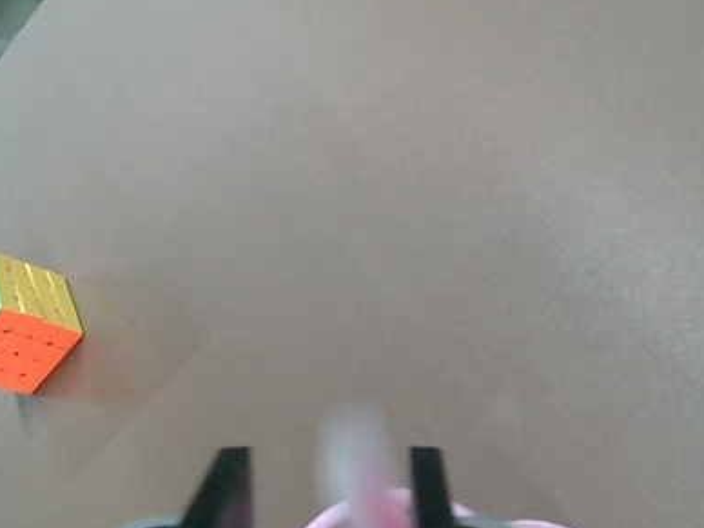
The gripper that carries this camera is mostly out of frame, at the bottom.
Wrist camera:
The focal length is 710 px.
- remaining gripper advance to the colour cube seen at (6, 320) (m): 0.25
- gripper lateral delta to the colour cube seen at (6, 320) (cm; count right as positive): -21
